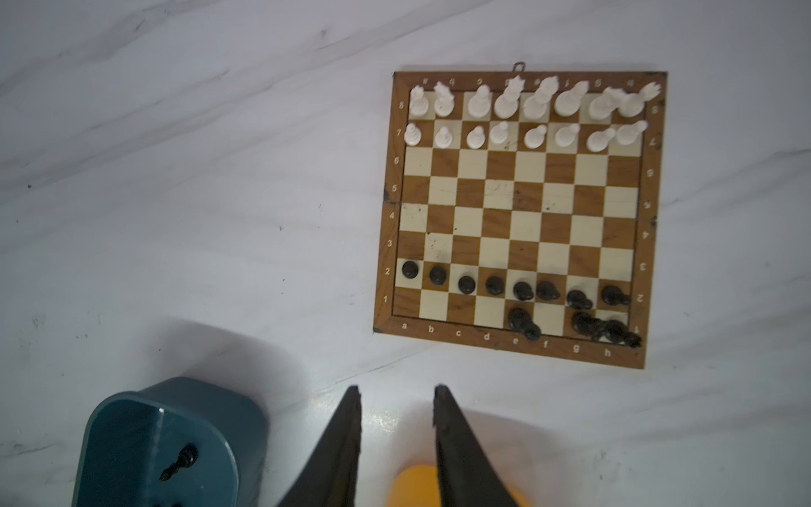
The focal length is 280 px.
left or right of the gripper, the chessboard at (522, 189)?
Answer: Right, judging by the image.
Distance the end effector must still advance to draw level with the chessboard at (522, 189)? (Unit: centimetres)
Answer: Roughly 18.6 cm ahead of the tips.
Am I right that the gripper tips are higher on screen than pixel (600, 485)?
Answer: Yes.
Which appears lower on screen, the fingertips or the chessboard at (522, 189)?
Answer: In the photo, the fingertips appear lower than the chessboard at (522, 189).
